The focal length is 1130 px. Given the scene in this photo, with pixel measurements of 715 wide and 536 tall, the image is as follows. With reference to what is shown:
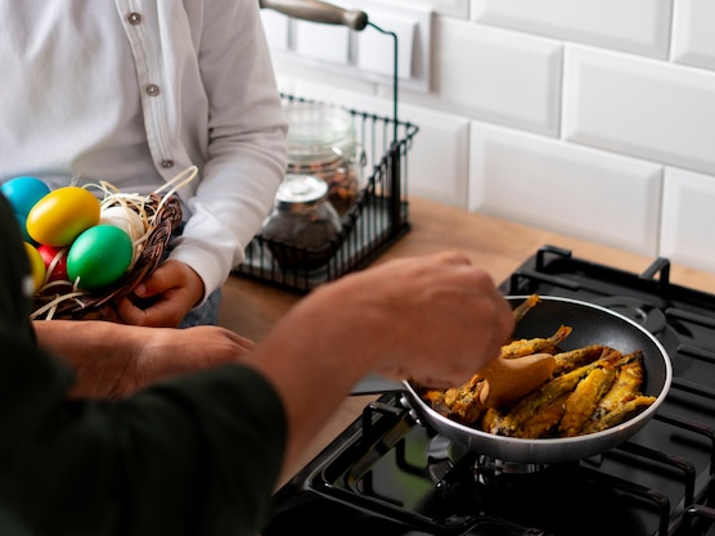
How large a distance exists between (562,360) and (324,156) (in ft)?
1.70

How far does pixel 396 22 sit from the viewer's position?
1540 millimetres

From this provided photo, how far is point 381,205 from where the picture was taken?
1553 millimetres

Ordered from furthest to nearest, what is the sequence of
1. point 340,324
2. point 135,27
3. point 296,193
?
point 296,193 → point 135,27 → point 340,324

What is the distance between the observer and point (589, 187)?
149cm

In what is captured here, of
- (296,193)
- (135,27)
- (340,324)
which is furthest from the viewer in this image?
(296,193)

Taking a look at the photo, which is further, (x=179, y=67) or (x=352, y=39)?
(x=352, y=39)

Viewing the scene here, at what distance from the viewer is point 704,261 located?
1.45 meters

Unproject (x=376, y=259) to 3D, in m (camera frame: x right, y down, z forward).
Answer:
(0.02, -0.01, 1.48)

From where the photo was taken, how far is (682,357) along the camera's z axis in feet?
3.96

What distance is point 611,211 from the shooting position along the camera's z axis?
1490 mm

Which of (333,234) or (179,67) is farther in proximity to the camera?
(333,234)

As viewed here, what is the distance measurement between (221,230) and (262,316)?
198 mm

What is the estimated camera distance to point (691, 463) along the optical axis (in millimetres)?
1017

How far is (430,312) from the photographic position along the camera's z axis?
0.67m

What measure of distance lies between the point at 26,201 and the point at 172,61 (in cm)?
21

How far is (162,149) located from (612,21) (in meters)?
0.57

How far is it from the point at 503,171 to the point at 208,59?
1.60ft

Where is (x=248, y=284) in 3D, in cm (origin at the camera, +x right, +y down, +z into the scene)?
(-14, 2, 145)

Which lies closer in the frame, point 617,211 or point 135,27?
point 135,27

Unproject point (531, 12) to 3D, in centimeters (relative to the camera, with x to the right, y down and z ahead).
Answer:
(22, -32, 143)

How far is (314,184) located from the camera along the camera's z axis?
141cm

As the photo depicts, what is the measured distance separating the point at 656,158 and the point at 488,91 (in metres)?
0.24
